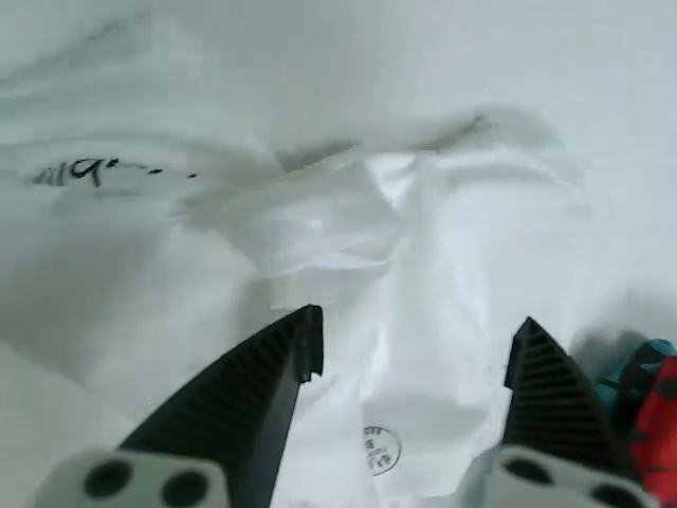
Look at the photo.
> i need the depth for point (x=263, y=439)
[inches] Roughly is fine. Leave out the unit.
4
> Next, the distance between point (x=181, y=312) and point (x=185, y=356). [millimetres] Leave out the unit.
20
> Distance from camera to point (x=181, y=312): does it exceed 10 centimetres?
yes
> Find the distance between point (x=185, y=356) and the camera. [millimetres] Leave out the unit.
208
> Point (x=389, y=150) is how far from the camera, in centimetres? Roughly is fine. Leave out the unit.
20
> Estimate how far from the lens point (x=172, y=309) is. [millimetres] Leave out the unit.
204
